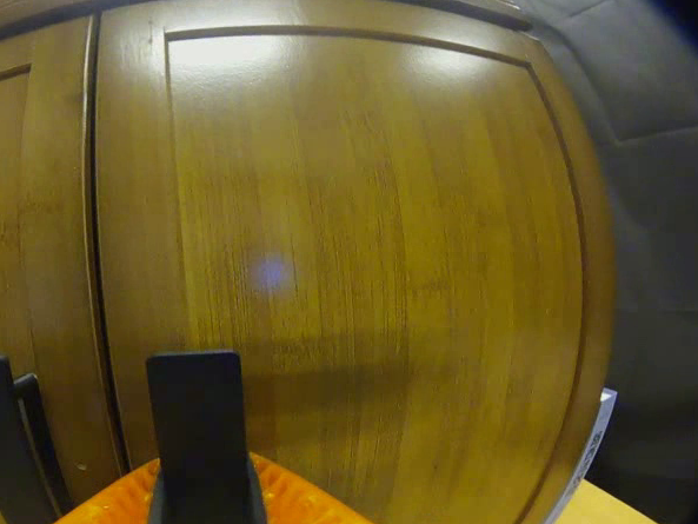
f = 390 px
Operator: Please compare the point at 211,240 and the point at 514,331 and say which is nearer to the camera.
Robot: the point at 211,240
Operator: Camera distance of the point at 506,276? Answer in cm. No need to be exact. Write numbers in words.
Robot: eighteen centimetres
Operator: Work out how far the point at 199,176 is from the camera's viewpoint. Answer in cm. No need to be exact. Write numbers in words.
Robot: fourteen centimetres
